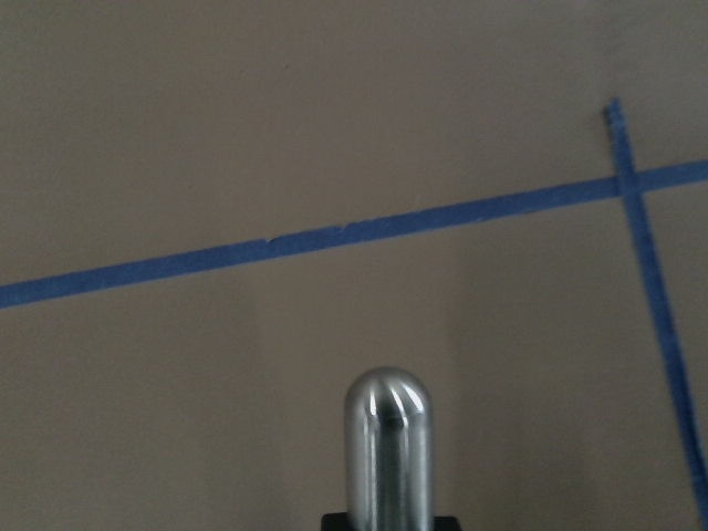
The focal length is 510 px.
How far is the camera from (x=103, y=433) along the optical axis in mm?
225

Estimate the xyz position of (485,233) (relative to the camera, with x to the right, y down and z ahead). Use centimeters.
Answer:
(5.9, -1.6, 23.3)

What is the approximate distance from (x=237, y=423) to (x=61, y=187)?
13.1 cm

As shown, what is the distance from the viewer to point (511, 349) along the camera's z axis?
0.23m

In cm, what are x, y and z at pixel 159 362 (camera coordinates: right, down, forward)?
(-8.6, 4.1, 22.7)

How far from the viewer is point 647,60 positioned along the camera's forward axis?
9.38 inches

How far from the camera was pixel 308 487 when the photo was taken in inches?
8.88

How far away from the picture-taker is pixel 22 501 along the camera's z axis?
0.22 metres

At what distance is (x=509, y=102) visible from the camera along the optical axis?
23.6cm

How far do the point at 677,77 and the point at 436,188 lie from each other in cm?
12.5

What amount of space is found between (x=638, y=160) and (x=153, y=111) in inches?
8.75

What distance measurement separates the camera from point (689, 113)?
238 mm

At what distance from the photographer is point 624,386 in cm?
23.1

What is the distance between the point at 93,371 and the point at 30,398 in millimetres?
30

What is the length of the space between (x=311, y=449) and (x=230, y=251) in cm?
9.5

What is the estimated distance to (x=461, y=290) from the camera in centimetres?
23.1

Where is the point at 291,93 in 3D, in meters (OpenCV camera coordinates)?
(-0.029, -0.079, 0.234)

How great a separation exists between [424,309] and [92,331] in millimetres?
147
